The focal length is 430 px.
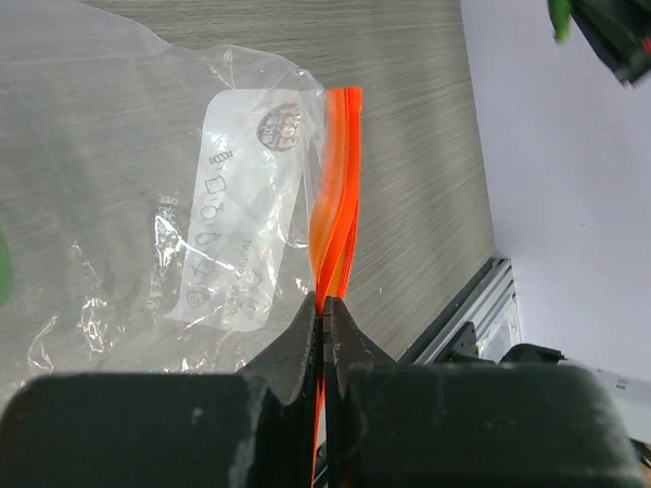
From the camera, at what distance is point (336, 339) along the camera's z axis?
10.0 cm

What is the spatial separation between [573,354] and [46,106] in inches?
35.08

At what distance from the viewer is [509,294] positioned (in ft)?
2.613

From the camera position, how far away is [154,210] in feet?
0.945

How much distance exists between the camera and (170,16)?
11.71 inches

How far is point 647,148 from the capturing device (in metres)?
0.601

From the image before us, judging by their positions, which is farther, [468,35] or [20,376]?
[468,35]

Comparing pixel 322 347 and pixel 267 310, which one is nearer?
pixel 322 347

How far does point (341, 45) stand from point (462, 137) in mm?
292

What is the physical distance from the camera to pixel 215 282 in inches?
12.59

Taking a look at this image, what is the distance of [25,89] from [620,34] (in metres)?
0.400

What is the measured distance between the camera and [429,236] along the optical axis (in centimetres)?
56.9

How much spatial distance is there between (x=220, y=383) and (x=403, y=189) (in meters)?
0.503

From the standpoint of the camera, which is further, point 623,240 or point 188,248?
point 623,240

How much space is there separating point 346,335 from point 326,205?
5.2cm

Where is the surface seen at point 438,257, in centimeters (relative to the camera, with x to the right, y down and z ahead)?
(15.8, 1.9, 59.1)

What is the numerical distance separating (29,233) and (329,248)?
0.194 meters

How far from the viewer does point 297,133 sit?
1.215ft

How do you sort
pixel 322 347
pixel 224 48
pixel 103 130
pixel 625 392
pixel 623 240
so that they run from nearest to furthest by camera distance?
1. pixel 322 347
2. pixel 103 130
3. pixel 224 48
4. pixel 625 392
5. pixel 623 240

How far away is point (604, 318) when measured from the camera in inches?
29.02

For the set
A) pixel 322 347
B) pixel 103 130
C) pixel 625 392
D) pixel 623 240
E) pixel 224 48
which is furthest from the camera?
pixel 623 240

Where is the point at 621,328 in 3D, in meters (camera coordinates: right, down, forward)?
(0.519, 0.147, 0.727)

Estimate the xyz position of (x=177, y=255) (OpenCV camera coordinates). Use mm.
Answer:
(-103, 8, 298)
